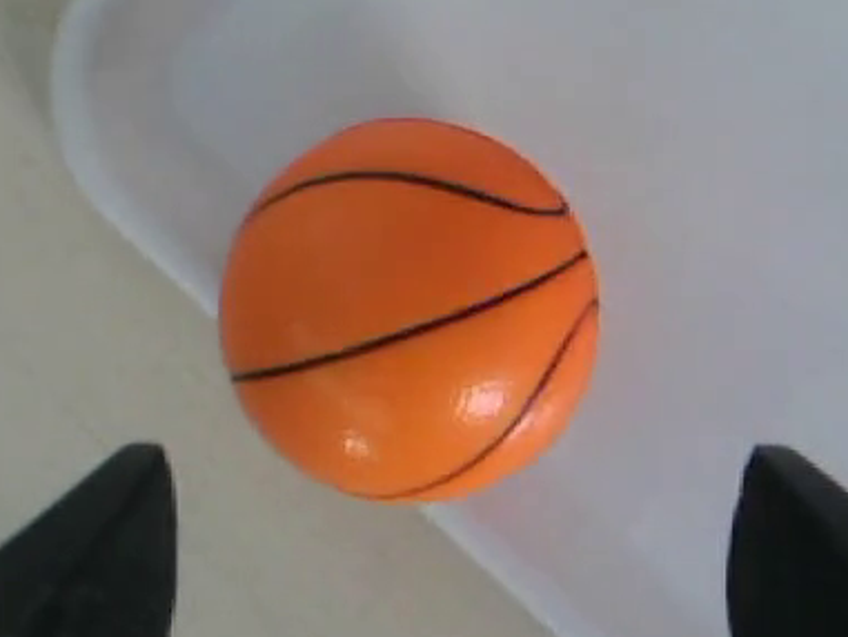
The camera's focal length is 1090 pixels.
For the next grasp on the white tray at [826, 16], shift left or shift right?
right

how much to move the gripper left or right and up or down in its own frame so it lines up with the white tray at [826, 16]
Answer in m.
0.065m right / 0.040m up

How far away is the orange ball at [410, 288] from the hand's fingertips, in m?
0.034m

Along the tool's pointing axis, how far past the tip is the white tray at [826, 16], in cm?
9.1cm

